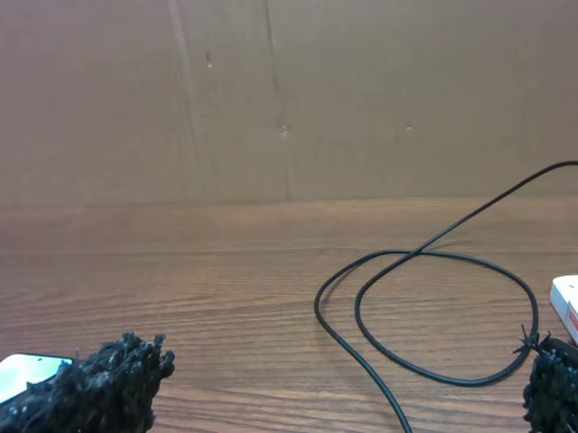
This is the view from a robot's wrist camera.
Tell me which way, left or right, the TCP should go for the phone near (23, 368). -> left
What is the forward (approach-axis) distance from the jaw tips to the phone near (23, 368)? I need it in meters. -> approx. 0.178 meters
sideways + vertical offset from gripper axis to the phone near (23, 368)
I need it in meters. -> left 0.285 meters, then down 0.192 meters
